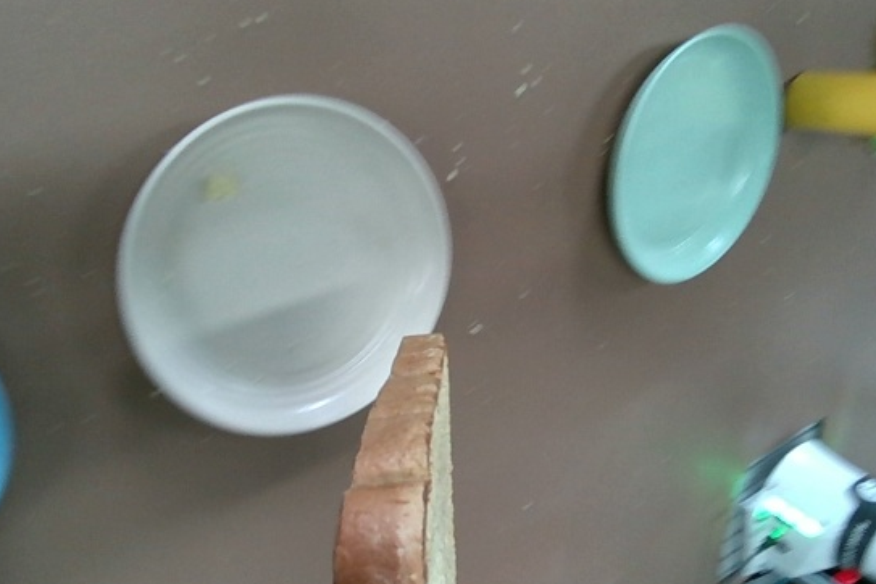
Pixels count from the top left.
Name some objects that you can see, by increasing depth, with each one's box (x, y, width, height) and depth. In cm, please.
white plate: [118, 95, 334, 341], 36.8 cm
mint green plate: [608, 24, 174, 260], 52.2 cm

